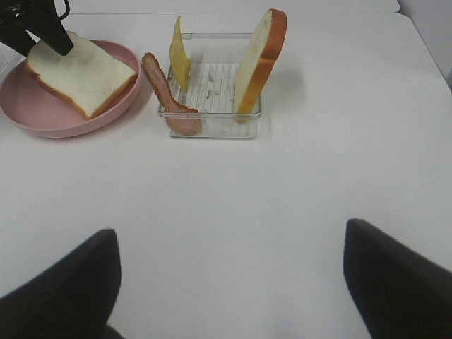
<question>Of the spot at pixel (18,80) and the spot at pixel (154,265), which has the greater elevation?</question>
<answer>spot at pixel (18,80)</answer>
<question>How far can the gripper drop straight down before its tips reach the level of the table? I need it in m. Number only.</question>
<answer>0.240</answer>
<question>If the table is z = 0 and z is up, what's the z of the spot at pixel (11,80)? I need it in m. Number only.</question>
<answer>0.026</answer>
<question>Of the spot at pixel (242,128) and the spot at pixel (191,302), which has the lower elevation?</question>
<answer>spot at pixel (191,302)</answer>
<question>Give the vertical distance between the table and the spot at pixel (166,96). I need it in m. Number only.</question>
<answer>0.057</answer>
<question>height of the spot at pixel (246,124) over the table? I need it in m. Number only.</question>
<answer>0.028</answer>
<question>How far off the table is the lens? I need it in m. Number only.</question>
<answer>0.353</answer>
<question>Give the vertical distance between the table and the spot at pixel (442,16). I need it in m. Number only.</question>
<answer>0.054</answer>
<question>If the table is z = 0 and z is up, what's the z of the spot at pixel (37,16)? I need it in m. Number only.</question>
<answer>0.137</answer>
